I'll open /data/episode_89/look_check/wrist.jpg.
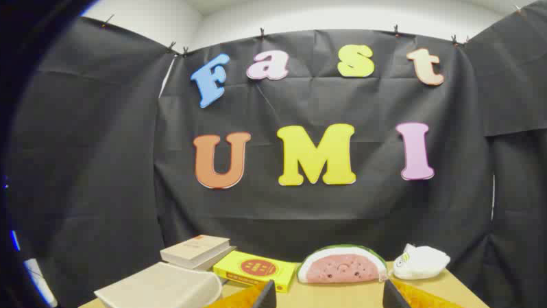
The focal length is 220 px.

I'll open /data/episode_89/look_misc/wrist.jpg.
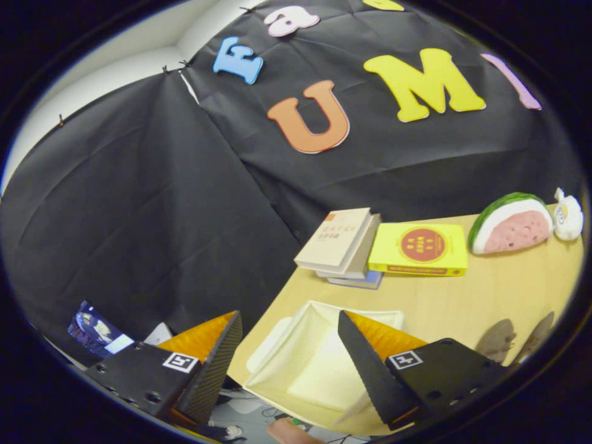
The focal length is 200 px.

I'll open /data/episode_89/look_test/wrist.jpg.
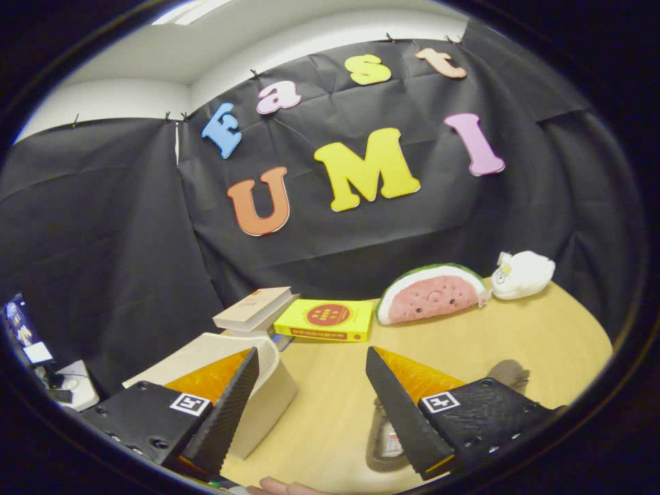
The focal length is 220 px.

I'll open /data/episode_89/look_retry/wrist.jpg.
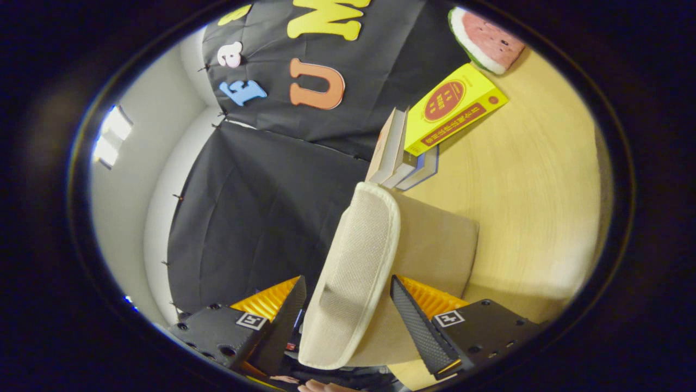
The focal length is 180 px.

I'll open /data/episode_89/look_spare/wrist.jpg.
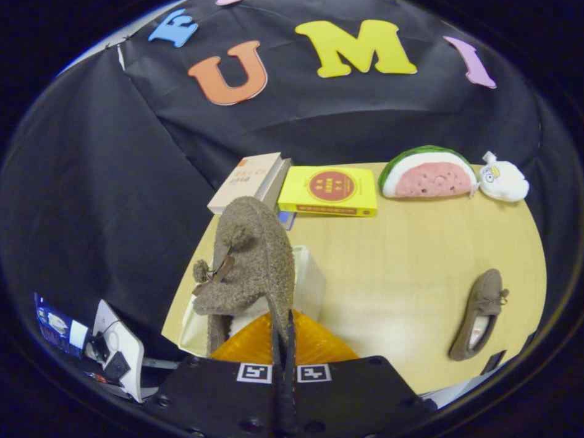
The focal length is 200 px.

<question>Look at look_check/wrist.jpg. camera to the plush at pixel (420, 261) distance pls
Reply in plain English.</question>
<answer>Seen from the camera, the plush at pixel (420, 261) lies at a depth of 19.4 in.</answer>
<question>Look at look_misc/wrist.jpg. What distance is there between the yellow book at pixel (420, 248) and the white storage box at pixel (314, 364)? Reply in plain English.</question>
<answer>The actual distance between the yellow book at pixel (420, 248) and the white storage box at pixel (314, 364) is close to 16.7 in.</answer>
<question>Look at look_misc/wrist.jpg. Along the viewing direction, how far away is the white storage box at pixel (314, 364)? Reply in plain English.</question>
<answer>The white storage box at pixel (314, 364) sits 12.8 in from the camera.</answer>
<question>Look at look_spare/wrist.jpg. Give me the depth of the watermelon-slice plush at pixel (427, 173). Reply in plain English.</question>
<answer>Along the camera's viewing axis, the watermelon-slice plush at pixel (427, 173) is 16.5 in out.</answer>
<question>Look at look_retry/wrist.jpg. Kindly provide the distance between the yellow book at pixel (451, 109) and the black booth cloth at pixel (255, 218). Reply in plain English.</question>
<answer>A string stretched from the yellow book at pixel (451, 109) to the black booth cloth at pixel (255, 218) would measure 48.8 in.</answer>
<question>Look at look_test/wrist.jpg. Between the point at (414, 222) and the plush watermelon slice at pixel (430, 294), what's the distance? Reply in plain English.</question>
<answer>The straight-line distance between the point at (414, 222) and the plush watermelon slice at pixel (430, 294) is 15.3 in.</answer>
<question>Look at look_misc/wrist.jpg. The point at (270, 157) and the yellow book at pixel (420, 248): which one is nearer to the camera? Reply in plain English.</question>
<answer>Between the point at (270, 157) and the yellow book at pixel (420, 248), the one that comes first in depth is the yellow book at pixel (420, 248).</answer>
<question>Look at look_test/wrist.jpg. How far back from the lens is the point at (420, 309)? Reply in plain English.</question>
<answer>The camera's distance to the point at (420, 309) comes out to 20.5 in.</answer>
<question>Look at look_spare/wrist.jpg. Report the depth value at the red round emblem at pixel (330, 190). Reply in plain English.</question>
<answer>The estimated depth of the red round emblem at pixel (330, 190) from the camera is 21.1 in.</answer>
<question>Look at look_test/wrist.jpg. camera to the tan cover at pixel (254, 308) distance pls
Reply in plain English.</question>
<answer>Measured from the camera, the tan cover at pixel (254, 308) is 24.8 in away.</answer>
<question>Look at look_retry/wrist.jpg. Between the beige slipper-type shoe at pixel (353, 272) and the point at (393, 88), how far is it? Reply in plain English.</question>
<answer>Straight-line distance, the point at (393, 88) to the beige slipper-type shoe at pixel (353, 272): 29.3 in.</answer>
